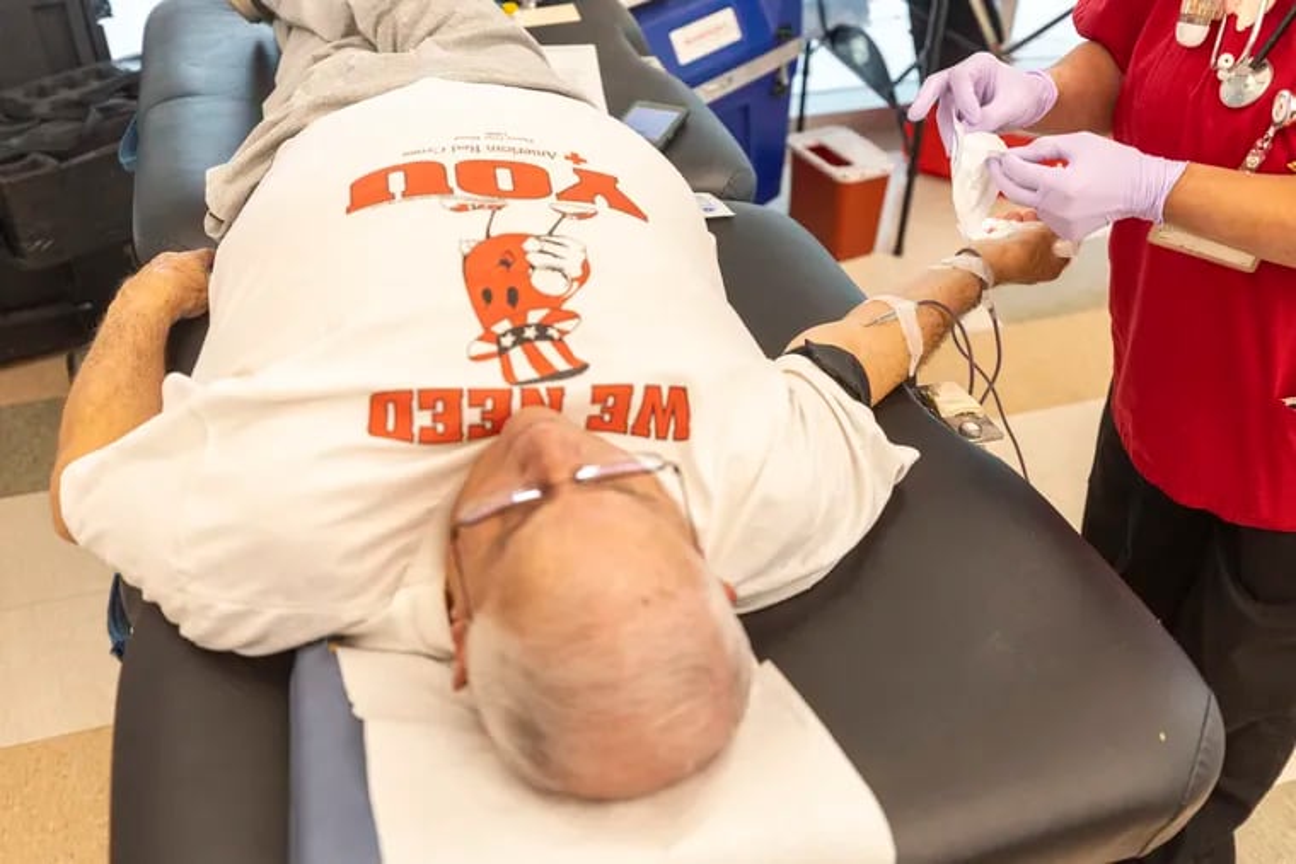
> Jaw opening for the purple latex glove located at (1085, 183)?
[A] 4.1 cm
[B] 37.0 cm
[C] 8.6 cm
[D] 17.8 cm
[C] 8.6 cm
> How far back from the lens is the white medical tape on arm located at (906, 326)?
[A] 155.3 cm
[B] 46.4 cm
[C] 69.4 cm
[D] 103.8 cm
[A] 155.3 cm
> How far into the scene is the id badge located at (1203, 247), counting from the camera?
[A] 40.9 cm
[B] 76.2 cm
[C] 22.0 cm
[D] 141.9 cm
[D] 141.9 cm
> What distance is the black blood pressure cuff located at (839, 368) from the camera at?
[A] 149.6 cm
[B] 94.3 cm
[A] 149.6 cm
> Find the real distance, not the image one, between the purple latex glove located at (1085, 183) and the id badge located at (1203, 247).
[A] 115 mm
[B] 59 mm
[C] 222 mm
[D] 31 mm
[A] 115 mm
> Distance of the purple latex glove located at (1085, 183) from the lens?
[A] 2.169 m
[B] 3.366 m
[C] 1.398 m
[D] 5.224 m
[C] 1.398 m
